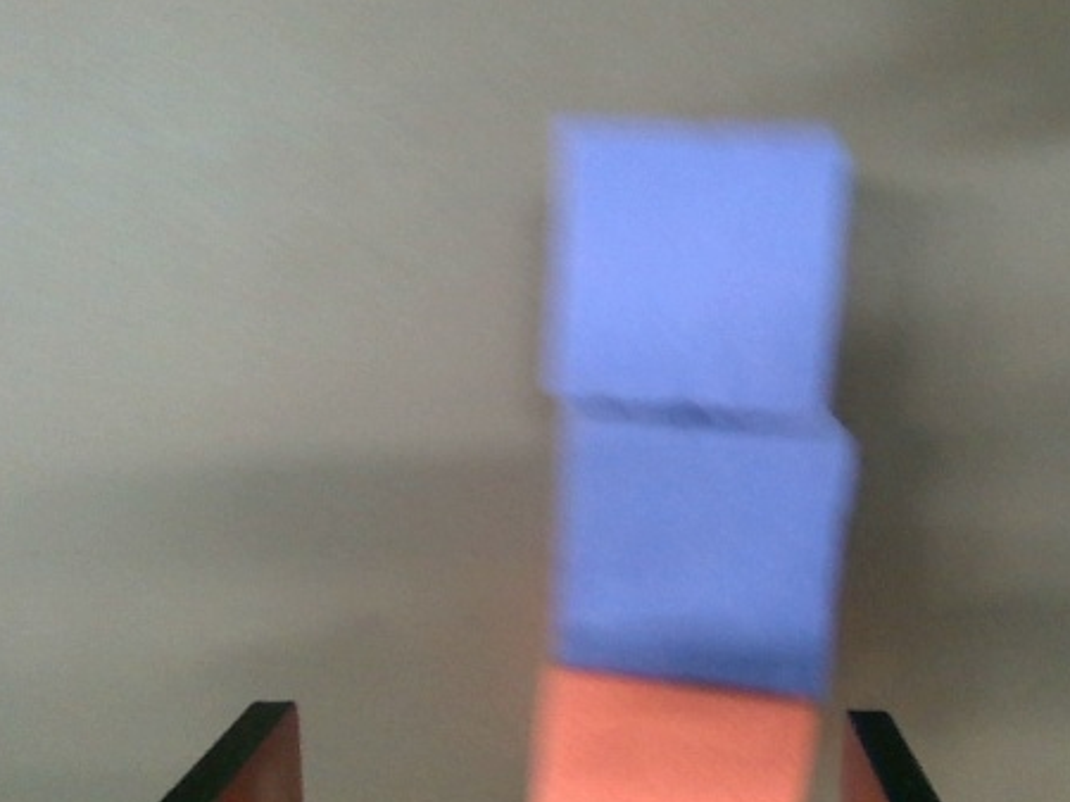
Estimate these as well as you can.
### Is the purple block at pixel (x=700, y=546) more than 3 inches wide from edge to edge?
no

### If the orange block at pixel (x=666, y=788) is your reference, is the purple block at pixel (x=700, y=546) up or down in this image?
up

